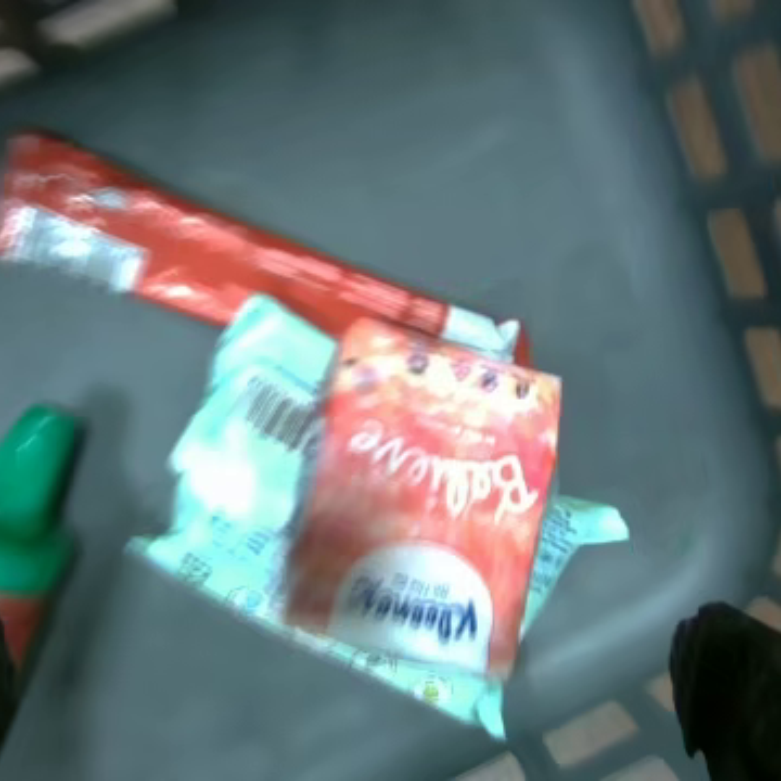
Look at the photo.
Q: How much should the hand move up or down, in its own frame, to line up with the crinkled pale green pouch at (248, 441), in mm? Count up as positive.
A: -21
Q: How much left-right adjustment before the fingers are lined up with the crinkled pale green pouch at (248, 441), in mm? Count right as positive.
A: -27
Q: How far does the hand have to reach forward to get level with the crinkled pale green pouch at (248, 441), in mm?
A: 91
